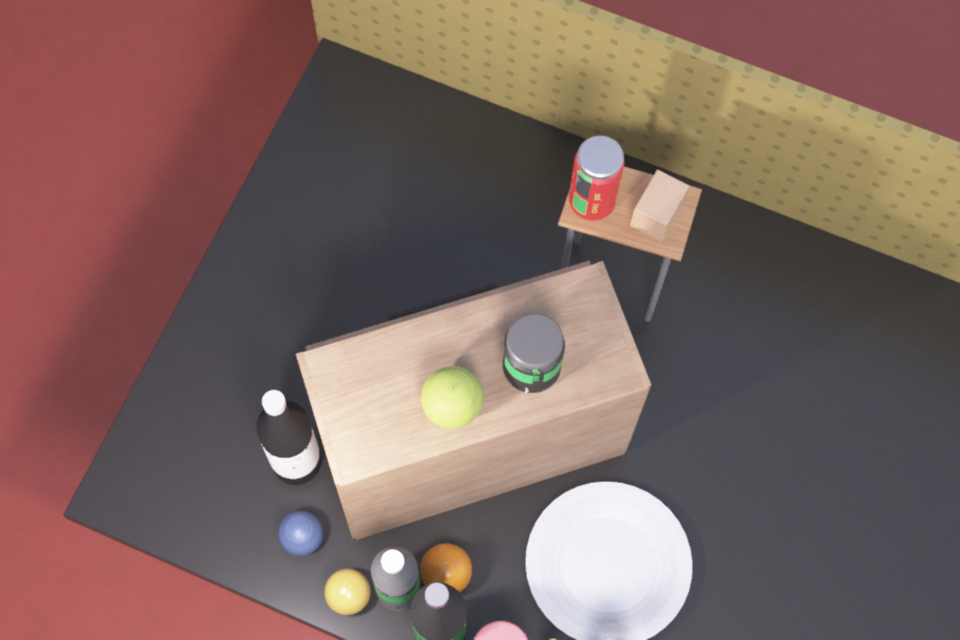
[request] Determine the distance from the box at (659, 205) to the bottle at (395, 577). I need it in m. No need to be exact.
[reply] Approximately 0.6 m.
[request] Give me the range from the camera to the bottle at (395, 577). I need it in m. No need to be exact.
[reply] Approximately 2.0 m.
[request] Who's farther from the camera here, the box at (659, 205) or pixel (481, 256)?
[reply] Pixel (481, 256).
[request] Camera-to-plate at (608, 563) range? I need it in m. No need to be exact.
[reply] Approximately 2.2 m.
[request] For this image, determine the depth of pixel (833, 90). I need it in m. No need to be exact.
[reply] Approximately 3.3 m.
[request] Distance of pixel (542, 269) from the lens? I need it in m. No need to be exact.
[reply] Approximately 2.4 m.
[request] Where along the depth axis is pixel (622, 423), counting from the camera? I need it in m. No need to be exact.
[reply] Approximately 2.1 m.
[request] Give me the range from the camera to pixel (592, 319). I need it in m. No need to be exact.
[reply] Approximately 2.0 m.
